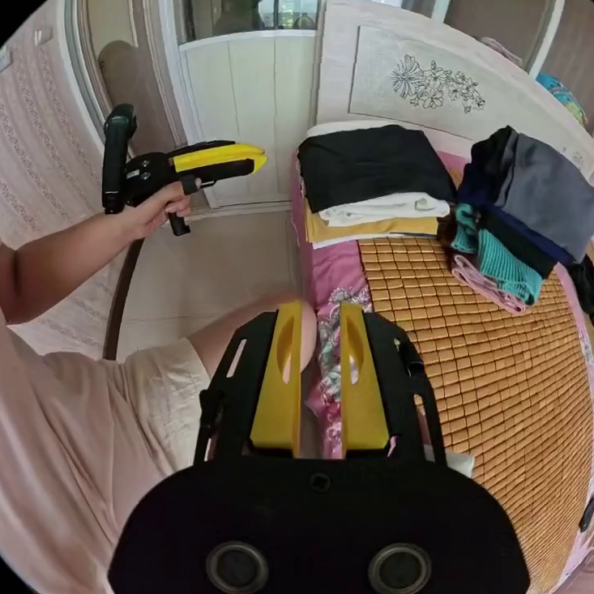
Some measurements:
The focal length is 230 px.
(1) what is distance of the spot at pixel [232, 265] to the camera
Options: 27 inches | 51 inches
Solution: 51 inches
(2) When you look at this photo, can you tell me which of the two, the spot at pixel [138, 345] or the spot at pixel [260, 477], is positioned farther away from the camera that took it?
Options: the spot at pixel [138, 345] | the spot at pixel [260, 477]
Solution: the spot at pixel [138, 345]
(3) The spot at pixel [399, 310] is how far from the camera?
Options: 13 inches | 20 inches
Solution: 20 inches
